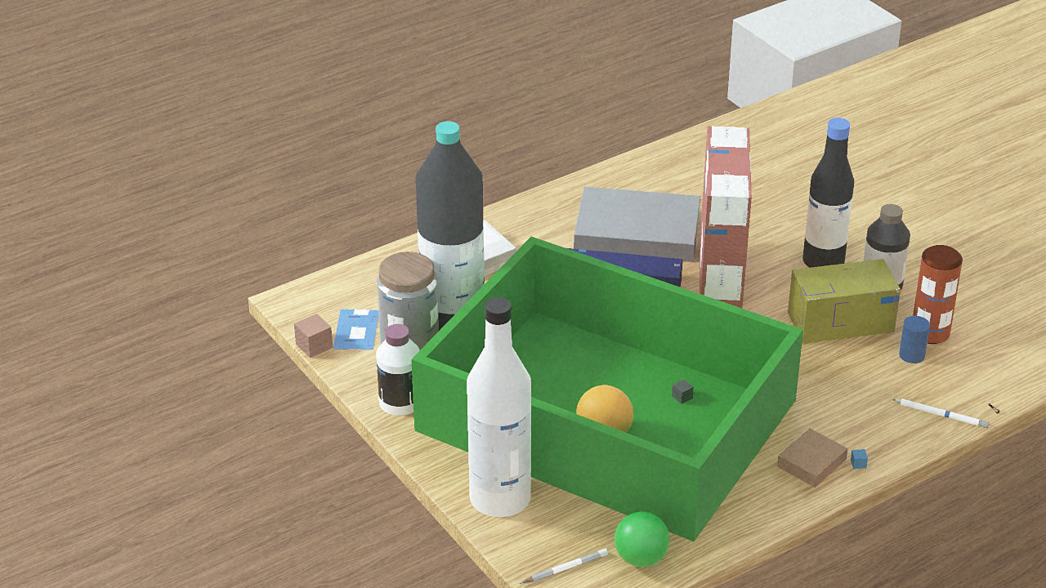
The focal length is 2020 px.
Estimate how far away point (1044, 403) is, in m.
2.639
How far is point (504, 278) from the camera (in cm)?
266.3
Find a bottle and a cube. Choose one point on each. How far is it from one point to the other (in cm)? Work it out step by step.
Bottle: at (451, 220), depth ≈ 262.9 cm
Cube: at (313, 336), depth ≈ 269.6 cm
Gap in the image plane ≈ 24.0 cm
Depth gap = 269.6 - 262.9 = 6.7 cm
Total distance = √(gap in the image plane² + depth gap²) = √(24.0² + 6.7²) = 24.9 cm
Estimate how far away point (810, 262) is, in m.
2.865
